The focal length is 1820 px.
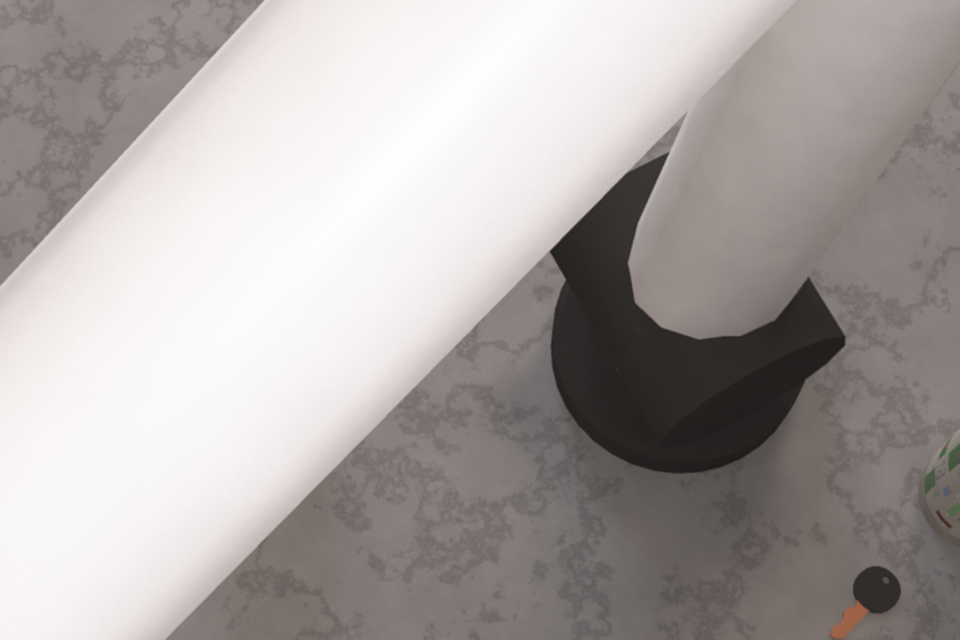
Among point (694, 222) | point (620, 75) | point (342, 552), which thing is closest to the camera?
point (620, 75)

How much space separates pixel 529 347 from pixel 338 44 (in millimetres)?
636

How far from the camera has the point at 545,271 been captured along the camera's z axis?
987 mm

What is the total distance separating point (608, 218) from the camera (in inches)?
33.46

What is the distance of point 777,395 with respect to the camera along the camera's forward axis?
90.7 cm

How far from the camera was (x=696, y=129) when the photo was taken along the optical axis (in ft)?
2.323

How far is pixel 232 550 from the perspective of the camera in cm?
37.9

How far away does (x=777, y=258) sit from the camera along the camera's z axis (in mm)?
740

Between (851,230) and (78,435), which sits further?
(851,230)

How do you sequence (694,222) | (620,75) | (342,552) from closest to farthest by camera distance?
(620,75) → (694,222) → (342,552)

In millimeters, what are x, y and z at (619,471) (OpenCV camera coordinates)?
(73, 79, 953)

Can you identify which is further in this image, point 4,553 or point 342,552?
point 342,552

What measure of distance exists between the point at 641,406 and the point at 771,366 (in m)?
0.068

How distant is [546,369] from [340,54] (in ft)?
2.082

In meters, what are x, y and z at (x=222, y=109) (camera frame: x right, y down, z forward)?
(-0.050, -0.041, 0.355)

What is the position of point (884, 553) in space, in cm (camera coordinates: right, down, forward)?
(20.9, 12.0, 93.9)

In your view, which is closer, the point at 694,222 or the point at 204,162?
the point at 204,162

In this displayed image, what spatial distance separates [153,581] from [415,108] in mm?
111

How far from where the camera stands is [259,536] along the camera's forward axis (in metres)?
0.382

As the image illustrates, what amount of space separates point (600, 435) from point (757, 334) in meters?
0.138

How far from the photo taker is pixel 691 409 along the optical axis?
0.831 m

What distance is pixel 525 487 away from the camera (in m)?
0.951

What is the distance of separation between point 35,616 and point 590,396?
585 mm
